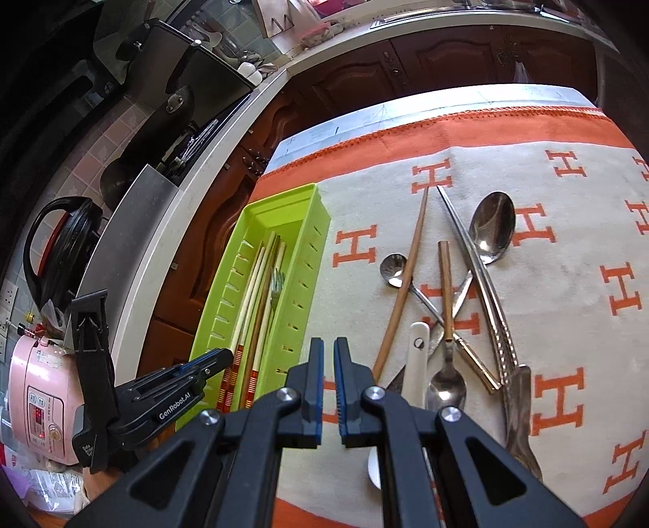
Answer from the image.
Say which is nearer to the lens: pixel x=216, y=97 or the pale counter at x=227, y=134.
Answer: the pale counter at x=227, y=134
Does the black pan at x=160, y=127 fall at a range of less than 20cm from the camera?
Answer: no
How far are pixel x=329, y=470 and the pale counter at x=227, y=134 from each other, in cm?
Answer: 57.3cm
